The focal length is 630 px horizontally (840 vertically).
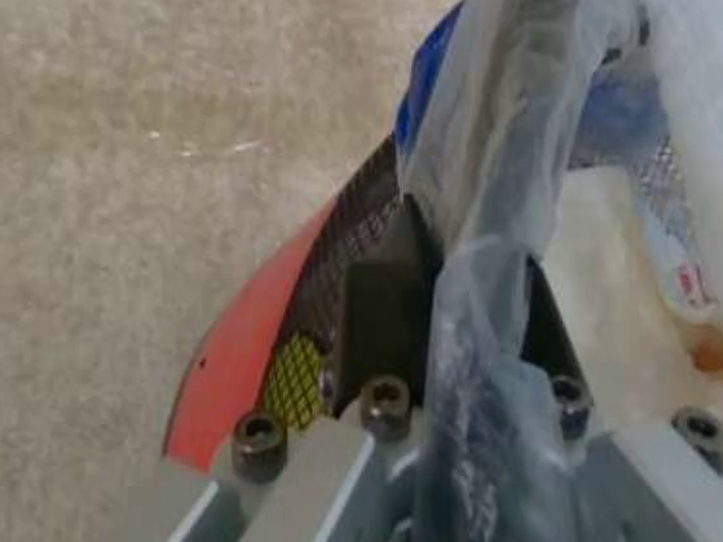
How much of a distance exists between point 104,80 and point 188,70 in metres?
0.056

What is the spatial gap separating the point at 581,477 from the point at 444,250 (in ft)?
0.133

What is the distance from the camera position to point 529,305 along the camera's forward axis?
111 mm

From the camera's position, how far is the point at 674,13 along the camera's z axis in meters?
0.111

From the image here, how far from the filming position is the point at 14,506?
32.2 centimetres

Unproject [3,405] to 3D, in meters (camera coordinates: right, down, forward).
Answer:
(-0.186, 0.052, 0.333)

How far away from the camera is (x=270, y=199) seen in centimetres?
43.7

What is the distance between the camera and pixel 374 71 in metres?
0.514

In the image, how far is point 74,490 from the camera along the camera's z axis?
1.102ft

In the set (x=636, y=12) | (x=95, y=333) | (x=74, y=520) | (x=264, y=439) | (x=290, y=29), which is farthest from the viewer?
(x=290, y=29)

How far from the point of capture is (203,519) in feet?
0.258

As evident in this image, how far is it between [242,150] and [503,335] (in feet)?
1.178

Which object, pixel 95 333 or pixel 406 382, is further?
pixel 95 333

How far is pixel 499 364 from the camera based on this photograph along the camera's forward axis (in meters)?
0.098

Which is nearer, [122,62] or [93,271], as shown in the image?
[93,271]

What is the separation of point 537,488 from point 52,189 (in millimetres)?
357

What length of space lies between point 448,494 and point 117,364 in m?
0.311

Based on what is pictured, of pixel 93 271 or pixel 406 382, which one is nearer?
pixel 406 382

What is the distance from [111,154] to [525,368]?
1.165ft

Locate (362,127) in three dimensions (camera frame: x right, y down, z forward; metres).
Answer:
(0.001, -0.084, 0.491)

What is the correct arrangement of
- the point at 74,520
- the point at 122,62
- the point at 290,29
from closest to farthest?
the point at 74,520 < the point at 122,62 < the point at 290,29

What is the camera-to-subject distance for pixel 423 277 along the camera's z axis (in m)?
0.118

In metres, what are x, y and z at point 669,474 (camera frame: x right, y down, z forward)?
(0.038, 0.019, 0.079)
